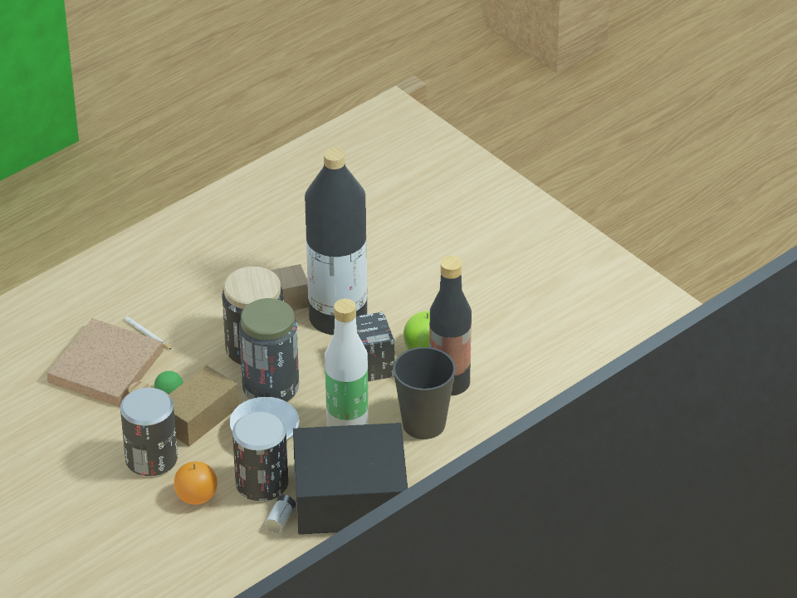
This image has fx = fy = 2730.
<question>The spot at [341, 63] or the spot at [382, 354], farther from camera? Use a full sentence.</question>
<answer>Between the spot at [382, 354] and the spot at [341, 63], the one that lies farther from the camera is the spot at [341, 63].</answer>
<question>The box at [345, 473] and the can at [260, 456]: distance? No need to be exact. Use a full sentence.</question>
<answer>As the crow flies, the box at [345, 473] to the can at [260, 456] is 12 centimeters.</answer>
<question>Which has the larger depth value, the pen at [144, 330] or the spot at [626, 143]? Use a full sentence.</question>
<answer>Depth comparison of the pen at [144, 330] and the spot at [626, 143]: the farther is the spot at [626, 143].</answer>
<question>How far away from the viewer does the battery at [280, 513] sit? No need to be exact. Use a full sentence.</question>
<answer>From the viewpoint of this photo, the battery at [280, 513] is 375 centimeters away.</answer>
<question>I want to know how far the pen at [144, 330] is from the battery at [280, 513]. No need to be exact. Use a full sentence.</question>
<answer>The pen at [144, 330] and the battery at [280, 513] sit about 44 centimeters from each other.</answer>
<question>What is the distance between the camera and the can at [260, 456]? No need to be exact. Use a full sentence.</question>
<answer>The camera is separated from the can at [260, 456] by 374 centimeters.</answer>
